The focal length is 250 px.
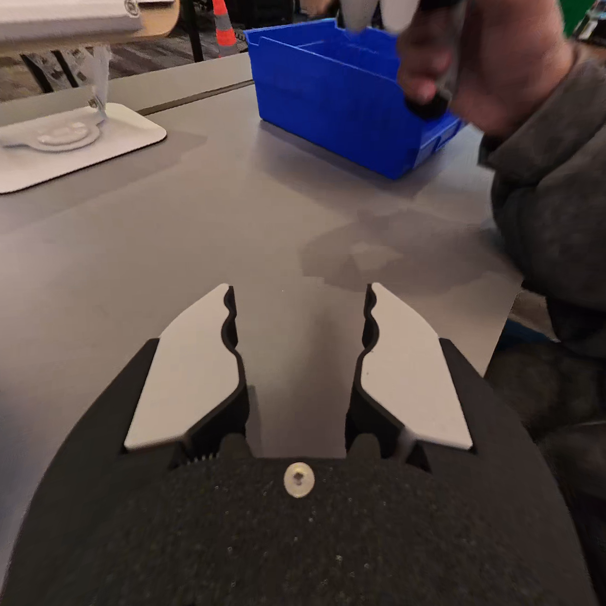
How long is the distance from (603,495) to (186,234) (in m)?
0.39

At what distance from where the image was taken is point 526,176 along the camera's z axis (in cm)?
22.4

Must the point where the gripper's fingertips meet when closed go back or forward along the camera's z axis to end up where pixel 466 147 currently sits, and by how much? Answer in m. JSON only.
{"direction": "forward", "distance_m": 0.278}

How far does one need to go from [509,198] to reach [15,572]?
35.0cm

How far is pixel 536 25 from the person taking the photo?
0.16 m

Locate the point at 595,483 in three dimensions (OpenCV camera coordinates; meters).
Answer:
(0.202, 0.125, 0.175)

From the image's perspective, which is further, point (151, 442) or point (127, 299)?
point (127, 299)

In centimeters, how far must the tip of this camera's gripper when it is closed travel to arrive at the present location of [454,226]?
25.3

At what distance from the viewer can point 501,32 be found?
170mm

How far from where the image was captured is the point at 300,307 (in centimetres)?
22.3

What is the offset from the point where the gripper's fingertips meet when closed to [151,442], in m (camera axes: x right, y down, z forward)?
(-0.034, 0.042, -0.084)

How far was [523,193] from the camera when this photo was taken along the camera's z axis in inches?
9.05

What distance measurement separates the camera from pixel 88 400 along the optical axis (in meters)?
0.17

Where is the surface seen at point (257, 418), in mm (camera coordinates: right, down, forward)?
(-31, 78, 171)

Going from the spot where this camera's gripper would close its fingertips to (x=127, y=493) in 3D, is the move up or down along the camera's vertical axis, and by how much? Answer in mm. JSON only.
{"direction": "down", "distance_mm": 47}

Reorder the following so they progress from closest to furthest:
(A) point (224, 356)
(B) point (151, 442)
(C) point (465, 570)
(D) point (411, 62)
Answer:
(C) point (465, 570)
(B) point (151, 442)
(A) point (224, 356)
(D) point (411, 62)

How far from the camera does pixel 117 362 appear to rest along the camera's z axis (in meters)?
0.19

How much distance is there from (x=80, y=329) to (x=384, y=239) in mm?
291

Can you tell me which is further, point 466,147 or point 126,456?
point 466,147

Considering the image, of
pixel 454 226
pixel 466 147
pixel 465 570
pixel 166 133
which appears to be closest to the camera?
pixel 465 570

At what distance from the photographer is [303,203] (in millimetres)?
310

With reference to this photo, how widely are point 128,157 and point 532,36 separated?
42.4 cm

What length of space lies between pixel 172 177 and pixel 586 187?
0.41 metres

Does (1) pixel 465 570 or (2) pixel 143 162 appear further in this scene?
(2) pixel 143 162

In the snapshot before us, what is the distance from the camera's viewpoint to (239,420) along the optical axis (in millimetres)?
74

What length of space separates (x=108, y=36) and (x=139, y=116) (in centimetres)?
15.2

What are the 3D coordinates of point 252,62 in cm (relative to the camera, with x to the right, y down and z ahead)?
(-7.3, -34.9, 36.8)
